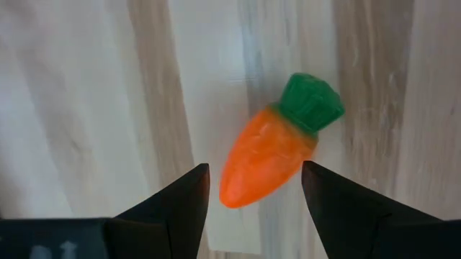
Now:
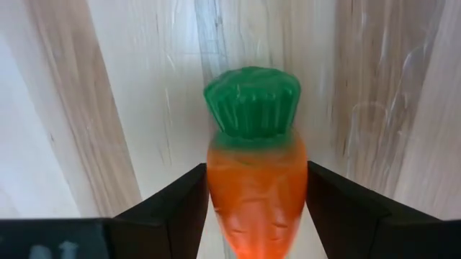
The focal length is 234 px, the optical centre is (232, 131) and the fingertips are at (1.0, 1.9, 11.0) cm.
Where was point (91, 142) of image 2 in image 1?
[165, 139]
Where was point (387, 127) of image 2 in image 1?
[382, 127]
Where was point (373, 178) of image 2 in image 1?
[377, 168]
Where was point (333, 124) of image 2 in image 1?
[342, 125]
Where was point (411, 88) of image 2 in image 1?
[397, 97]
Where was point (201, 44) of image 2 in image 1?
[246, 72]
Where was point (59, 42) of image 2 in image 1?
[153, 75]
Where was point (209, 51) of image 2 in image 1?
[251, 77]
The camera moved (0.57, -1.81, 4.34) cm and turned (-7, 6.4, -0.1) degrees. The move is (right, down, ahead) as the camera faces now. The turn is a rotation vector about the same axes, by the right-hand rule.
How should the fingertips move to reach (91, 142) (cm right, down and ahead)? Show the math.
In image 1: (165, 139)
Lens distortion: small
Corrected for the turn = (165, 139) rotated by (7, -6.4, 0.1) degrees = (135, 110)
Disparity in x = 135 - 91 = 44 px
Pixels from centre = 135 - 232 = -97 px
Depth = (focal length × move right - pixels from centre × move ahead) / disparity = (234 × 0.57 - (-97) × 4.34) / 44 = (133.38 - (-420.98)) / 44 = 554.36 / 44 = 12.6 cm
Right of the camera = (x - centre x) × depth / focal length = (91 - 232) × 12.6 / 234 = -7.6 cm
Down from the camera = (y - centre y) × depth / focal length = (142 - 131) × 12.6 / 234 = 0.6 cm
Offset = (right, down, depth) - fingertips = (-7.6, 0.6, 12.6) - (1.0, 1.9, 11.0) = (-8.6, -1.3, 1.6) cm
Between the fingers? no
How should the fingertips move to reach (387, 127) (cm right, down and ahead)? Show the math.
In image 1: (382, 127)
Lens distortion: small
Corrected for the turn = (382, 127) rotated by (7, -6.4, 0.1) degrees = (349, 100)
Disparity in x = 349 - 387 = -38 px
Pixels from centre = 349 - 232 = 117 px
Depth = (focal length × move right - pixels from centre × move ahead) / disparity = (234 × 0.57 - 117 × 4.34) / (-38) = (133.38 - 507.78) / (-38) = -374.4 / (-38) = 9.9 cm
Right of the camera = (x - centre x) × depth / focal length = (387 - 232) × 9.9 / 234 = 6.6 cm
Down from the camera = (y - centre y) × depth / focal length = (127 - 131) × 9.9 / 234 = -0.2 cm
Offset = (right, down, depth) - fingertips = (6.6, -0.2, 9.9) - (1.0, 1.9, 11.0) = (5.6, -2.1, -1.1) cm
Between the fingers? no
